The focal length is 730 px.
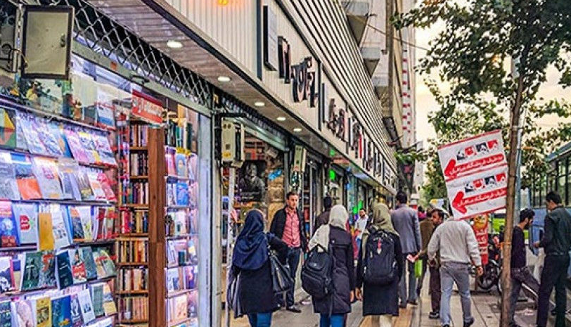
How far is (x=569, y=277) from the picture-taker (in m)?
17.3

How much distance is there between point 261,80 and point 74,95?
390 centimetres

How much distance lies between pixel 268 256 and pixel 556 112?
495 inches

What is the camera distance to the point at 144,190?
24.8 feet

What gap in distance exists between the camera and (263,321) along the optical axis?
7362 millimetres

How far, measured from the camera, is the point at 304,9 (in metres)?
12.5

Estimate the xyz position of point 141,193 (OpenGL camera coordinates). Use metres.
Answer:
(-1.47, -0.30, -7.54)

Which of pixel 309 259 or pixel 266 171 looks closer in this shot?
pixel 309 259

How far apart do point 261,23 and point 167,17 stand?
3731 mm

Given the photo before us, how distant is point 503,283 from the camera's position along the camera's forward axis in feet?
28.7

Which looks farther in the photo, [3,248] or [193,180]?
[193,180]

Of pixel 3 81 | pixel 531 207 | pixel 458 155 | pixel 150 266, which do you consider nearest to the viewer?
pixel 3 81

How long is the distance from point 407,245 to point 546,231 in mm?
2475

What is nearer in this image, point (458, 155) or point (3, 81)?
point (3, 81)

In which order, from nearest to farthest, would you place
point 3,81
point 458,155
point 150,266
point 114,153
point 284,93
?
point 3,81 < point 114,153 < point 150,266 < point 458,155 < point 284,93

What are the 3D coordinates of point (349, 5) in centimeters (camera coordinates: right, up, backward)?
(184, 449, -2081)

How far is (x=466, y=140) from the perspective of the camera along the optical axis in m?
8.88

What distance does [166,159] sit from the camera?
24.4 feet

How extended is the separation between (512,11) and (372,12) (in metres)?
15.9

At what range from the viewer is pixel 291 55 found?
11065 millimetres

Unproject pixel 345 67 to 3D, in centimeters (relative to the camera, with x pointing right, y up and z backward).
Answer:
(158, 253, -1914)

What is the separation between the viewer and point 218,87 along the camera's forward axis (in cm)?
874

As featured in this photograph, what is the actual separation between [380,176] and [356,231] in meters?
16.7
